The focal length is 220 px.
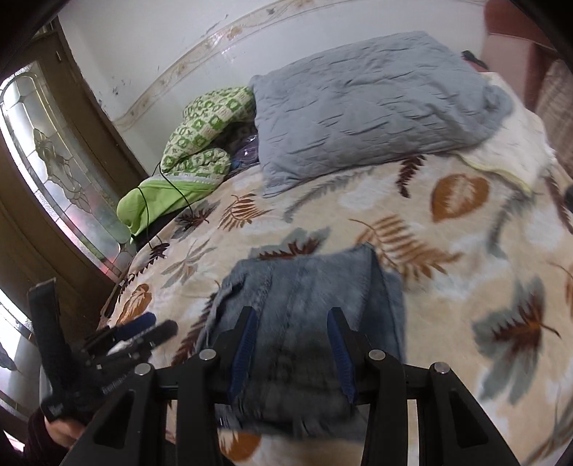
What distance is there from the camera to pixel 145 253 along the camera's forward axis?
0.579 meters

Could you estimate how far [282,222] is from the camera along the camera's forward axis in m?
0.448

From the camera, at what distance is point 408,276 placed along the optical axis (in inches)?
9.67

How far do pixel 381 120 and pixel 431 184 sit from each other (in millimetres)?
160

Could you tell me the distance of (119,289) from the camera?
558 mm

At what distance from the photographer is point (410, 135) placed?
1.227 ft

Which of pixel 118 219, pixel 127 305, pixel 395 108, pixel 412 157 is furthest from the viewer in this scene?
pixel 118 219

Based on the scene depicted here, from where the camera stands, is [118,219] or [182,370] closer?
[182,370]

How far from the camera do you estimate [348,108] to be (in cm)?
41.4

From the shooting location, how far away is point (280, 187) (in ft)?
1.781

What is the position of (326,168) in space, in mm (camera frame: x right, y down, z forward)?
(90, -148, 492)

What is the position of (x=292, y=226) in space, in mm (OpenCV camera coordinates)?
(11, -12, 427)

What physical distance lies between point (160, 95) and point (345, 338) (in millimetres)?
1258

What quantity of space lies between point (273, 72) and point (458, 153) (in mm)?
537

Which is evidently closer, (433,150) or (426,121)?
(426,121)

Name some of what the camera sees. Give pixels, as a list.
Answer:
- glass-paned door (60,171)
- pants (314,288)

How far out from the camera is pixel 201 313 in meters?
0.344

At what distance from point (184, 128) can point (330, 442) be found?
0.820 meters
